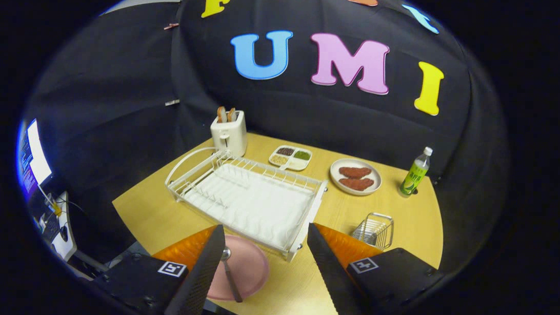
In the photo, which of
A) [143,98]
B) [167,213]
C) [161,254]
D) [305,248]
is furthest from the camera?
[143,98]

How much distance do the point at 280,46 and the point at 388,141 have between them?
0.733 m

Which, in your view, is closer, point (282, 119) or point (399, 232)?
point (399, 232)

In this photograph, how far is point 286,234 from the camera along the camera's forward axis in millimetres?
364

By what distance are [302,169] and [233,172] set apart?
255 mm

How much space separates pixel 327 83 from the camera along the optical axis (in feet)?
2.206

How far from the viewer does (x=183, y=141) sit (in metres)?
1.074

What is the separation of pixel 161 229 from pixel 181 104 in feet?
3.066

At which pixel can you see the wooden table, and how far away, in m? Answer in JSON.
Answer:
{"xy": [396, 216], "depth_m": 0.403}

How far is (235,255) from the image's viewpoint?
0.972 feet

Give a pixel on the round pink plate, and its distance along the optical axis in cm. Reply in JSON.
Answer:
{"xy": [248, 267], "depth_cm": 27.2}

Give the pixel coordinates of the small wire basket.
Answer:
(374,230)

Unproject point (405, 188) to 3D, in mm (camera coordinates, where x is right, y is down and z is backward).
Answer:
(449, 119, -466)

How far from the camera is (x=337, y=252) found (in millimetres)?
91

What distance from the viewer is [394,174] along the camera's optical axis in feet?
1.965

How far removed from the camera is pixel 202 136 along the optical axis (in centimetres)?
107.5

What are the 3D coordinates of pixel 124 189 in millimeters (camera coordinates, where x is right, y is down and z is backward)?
(-997, 231, -720)

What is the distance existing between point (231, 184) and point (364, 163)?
52.3 cm

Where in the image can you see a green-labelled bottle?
[415, 174]

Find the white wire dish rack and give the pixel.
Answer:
(247,198)

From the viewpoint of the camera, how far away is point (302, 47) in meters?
0.604

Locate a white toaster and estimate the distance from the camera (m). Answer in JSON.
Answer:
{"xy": [229, 133], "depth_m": 0.606}

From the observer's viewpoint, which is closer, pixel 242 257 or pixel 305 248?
pixel 242 257
